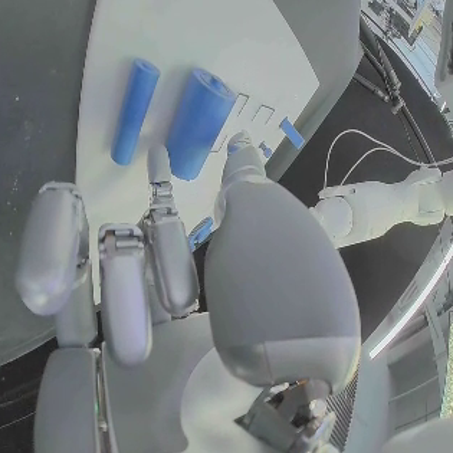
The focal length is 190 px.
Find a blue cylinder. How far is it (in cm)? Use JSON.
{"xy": [207, 102], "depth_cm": 11.1}
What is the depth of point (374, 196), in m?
0.338
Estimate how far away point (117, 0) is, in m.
0.062
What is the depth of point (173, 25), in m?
0.088
